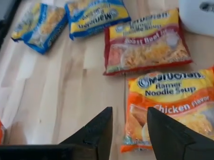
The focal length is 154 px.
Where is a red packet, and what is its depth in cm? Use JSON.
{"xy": [145, 43], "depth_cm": 25.3}
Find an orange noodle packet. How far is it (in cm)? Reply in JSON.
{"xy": [179, 109], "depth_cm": 19.6}
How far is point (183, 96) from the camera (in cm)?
20.0
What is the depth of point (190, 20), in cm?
25.1
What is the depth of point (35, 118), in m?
0.29
